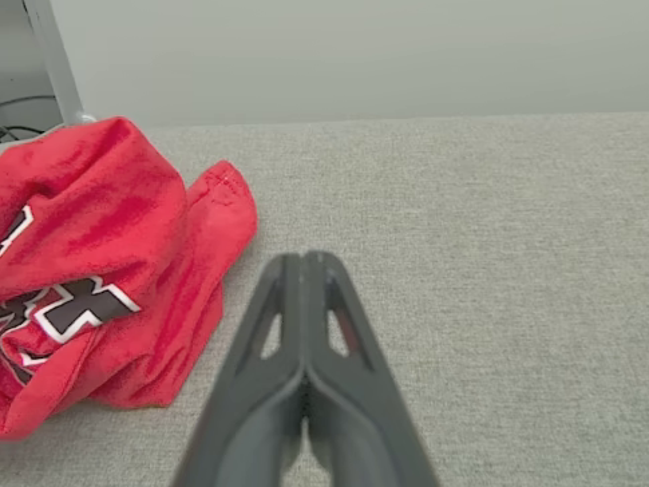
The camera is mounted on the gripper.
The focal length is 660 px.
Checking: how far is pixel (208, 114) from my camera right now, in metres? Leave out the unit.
0.721

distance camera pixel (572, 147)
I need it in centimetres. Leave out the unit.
41.3

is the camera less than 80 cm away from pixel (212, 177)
Yep

